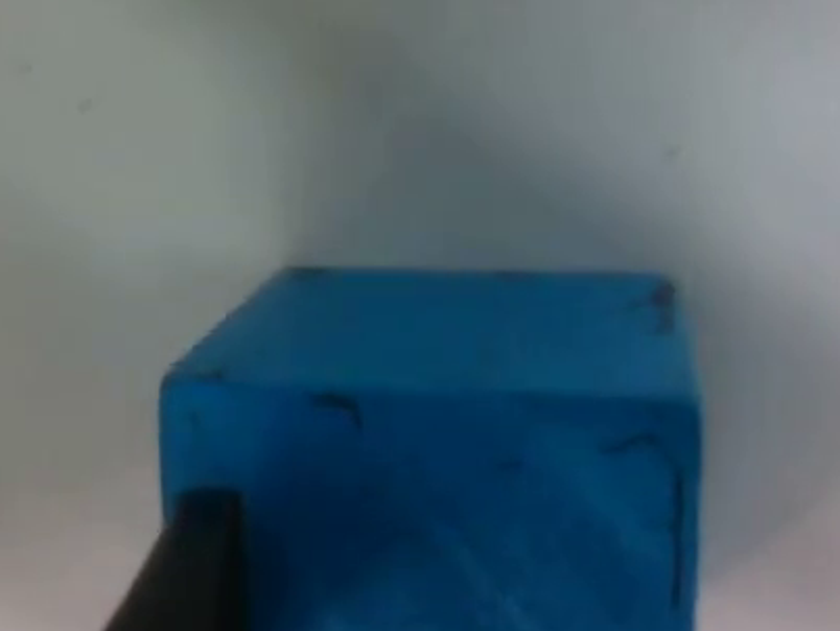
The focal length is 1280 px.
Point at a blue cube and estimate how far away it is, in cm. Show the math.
Position in the image: (435, 492)
Opposite edges: (161, 484), (698, 484)
Span in pixels = 698 - 161 = 537 px
Physical span ~ 4.6 cm
Distance from the camera = focal length * physical span / span in pixels = 1280 * 4.6 / 537 = 11.0 cm
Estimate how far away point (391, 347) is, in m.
0.122
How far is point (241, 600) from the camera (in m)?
0.109
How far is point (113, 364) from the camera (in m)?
0.169
